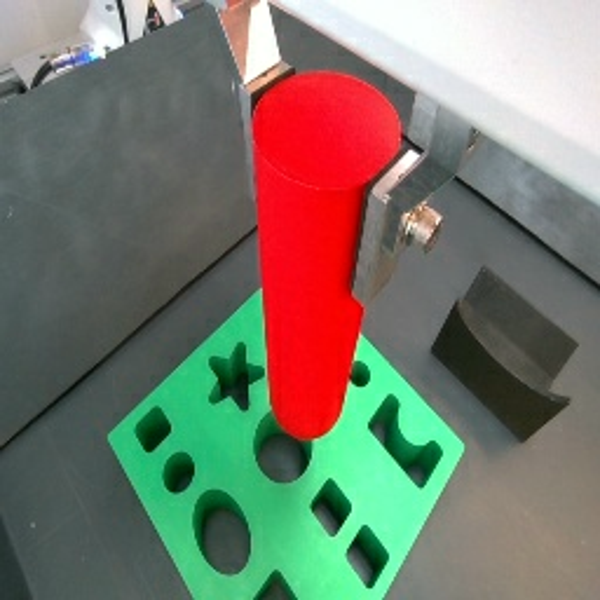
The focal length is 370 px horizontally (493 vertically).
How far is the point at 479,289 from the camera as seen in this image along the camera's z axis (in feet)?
1.454

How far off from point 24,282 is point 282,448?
11.00 inches

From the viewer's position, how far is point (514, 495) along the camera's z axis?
0.362 metres

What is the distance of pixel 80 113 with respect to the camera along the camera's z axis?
0.367 meters

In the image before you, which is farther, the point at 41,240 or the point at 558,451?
the point at 558,451

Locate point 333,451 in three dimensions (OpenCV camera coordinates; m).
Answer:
(0.036, 0.098, 0.322)

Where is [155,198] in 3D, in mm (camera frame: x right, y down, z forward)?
(-158, -90, 421)

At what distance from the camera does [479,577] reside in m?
0.328

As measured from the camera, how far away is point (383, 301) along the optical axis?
1.504ft

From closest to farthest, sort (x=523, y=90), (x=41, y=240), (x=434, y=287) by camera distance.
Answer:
(x=523, y=90), (x=41, y=240), (x=434, y=287)

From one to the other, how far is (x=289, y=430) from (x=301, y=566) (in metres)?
0.111

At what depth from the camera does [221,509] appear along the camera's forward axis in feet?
1.114

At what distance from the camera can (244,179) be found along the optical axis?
0.484 m

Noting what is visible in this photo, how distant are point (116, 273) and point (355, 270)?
1.121 ft

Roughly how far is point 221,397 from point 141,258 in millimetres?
151

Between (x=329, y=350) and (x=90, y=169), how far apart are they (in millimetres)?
334

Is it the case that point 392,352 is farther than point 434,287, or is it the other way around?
point 434,287

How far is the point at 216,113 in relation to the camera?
45.3 cm

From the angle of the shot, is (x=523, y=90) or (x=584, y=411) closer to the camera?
(x=523, y=90)

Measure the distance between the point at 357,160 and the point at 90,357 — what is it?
1.220ft

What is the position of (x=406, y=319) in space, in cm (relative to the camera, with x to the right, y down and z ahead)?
(13.9, 1.6, 44.8)

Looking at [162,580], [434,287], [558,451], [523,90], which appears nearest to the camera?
[523,90]

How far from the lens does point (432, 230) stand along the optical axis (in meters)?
0.114
